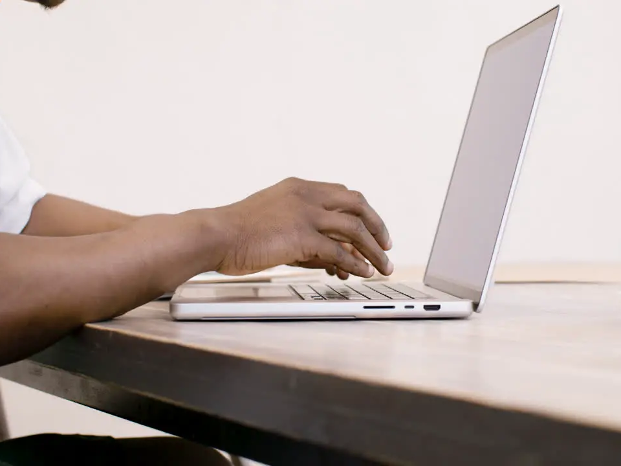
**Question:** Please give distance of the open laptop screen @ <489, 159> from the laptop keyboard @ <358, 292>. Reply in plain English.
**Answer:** The 3D distance between the open laptop screen @ <489, 159> and the laptop keyboard @ <358, 292> comes to 0.141 m.

